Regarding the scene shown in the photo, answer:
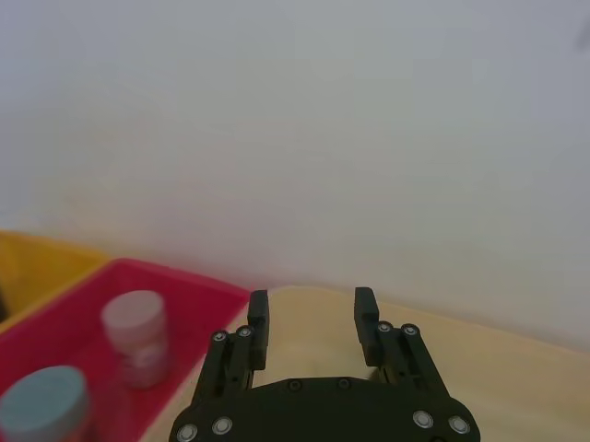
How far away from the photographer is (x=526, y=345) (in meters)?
0.311

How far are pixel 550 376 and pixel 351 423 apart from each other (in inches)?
11.91

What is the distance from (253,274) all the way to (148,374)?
0.167 m

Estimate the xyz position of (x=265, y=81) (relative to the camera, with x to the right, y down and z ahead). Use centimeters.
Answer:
(-2.9, -12.8, 33.1)

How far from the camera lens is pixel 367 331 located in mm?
151

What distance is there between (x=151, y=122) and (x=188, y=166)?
0.215 feet

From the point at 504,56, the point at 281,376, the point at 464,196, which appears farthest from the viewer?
the point at 281,376

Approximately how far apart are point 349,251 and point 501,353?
0.537 ft

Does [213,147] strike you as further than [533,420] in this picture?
Yes

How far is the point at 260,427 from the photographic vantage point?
0.321ft

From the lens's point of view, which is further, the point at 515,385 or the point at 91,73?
the point at 91,73

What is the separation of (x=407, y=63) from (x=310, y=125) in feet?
0.323

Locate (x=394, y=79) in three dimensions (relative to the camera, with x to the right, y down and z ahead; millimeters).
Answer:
(76, -110, 281)

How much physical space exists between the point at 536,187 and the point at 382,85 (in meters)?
0.141

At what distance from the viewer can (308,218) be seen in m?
0.380

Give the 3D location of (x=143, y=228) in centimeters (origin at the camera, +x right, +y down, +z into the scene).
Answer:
(-21.5, 1.1, 50.5)

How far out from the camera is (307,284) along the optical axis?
1.379 feet

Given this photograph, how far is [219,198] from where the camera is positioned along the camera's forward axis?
423mm

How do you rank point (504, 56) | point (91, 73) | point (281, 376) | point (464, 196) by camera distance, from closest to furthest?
point (504, 56)
point (464, 196)
point (281, 376)
point (91, 73)

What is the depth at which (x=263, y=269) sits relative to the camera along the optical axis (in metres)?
0.441

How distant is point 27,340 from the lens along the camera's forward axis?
1.012ft

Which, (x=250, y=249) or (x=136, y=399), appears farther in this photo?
(x=250, y=249)

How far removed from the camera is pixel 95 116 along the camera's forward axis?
17.72 inches
